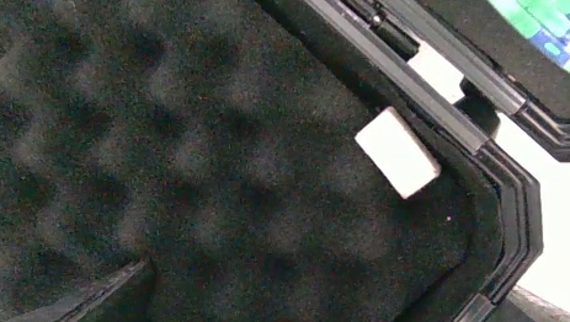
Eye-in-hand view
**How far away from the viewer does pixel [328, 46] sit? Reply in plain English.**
139 mm from the camera.

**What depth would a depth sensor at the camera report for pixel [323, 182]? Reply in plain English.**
Pixel [323, 182] sits about 139 mm away.

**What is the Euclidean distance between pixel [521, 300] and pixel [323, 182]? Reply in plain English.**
~57 mm

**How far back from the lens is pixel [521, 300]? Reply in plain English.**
Pixel [521, 300] sits about 108 mm away.

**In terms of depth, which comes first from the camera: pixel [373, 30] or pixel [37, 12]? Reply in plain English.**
pixel [373, 30]

